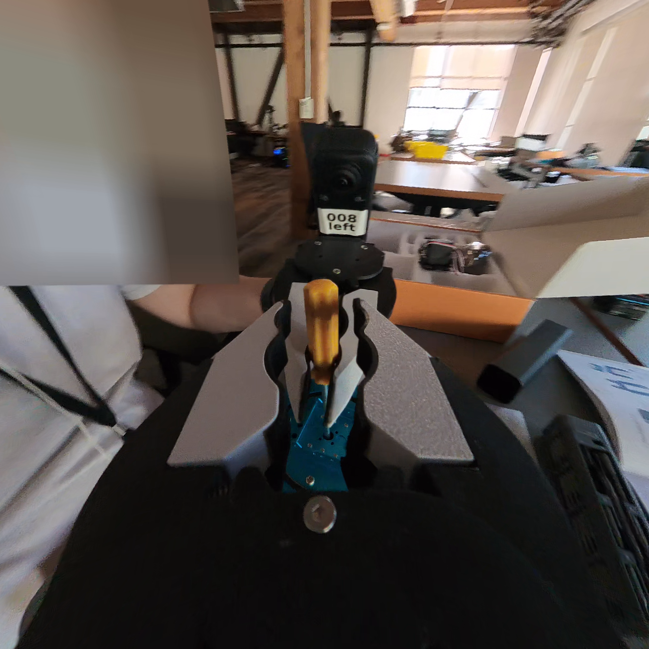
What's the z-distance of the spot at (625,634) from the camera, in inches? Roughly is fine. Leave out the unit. 7
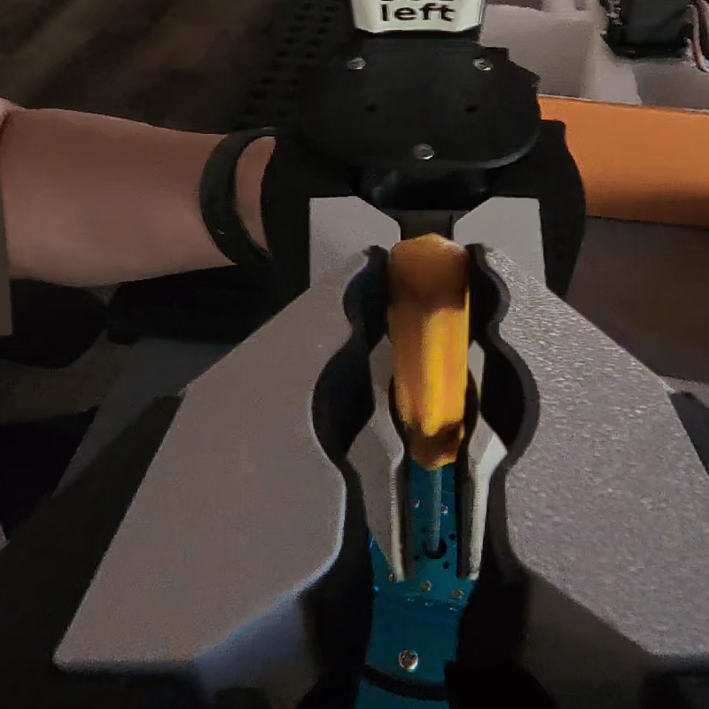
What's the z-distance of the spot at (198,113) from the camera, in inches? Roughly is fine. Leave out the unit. 73
